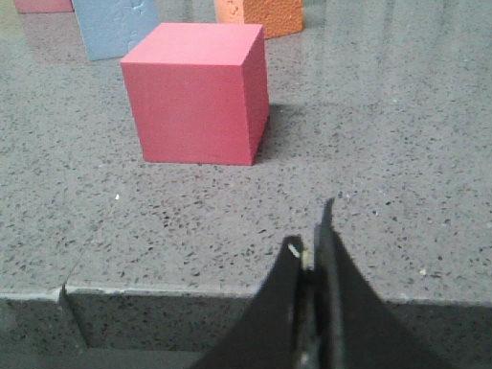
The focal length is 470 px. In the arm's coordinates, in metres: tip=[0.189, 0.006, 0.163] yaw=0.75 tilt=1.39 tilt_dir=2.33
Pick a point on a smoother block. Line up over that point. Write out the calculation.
Smoother block: at (116, 11)
Spot straight below the gripper: below the picture
Error right in the picture ≈ -0.157 m
Error up in the picture ≈ 0.299 m
Picture right, in the arm's axes = (cos(yaw), sin(yaw)) = (cos(0.75), sin(0.75)) = (0.732, 0.682)
Picture up, in the arm's axes = (-sin(yaw), cos(yaw)) = (-0.682, 0.732)
Move = error right × picture right + error up × picture up = -0.157 × (0.732, 0.682) + 0.299 × (-0.682, 0.732) = (-0.319, 0.112) m
Goal = tip + move = (0.189, 0.006) + (-0.319, 0.112) = (-0.130, 0.118) m
Length of the move = √((-0.319)² + 0.112²) = 0.338 m
Lined up already (within 0.02 m)? 0.338 ≥ 0.02, so no
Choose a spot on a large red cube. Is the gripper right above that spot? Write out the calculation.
Large red cube: at (199, 92)
Spot straight below the gripper: below the picture
Error right in the picture ≈ -0.056 m
Error up in the picture ≈ 0.133 m
Picture right, in the arm's axes = (cos(yaw), sin(yaw)) = (cos(0.75), sin(0.75)) = (0.732, 0.682)
Picture up, in the arm's axes = (-sin(yaw), cos(yaw)) = (-0.682, 0.732)
Move = error right × picture right + error up × picture up = -0.056 × (0.732, 0.682) + 0.133 × (-0.682, 0.732) = (-0.132, 0.059) m
Goal = tip + move = (0.189, 0.006) + (-0.132, 0.059) = (0.057, 0.065) m
Length of the move = √((-0.132)² + 0.059²) = 0.145 m
Lined up (within 0.02 m)? 0.145 ≥ 0.02, so no
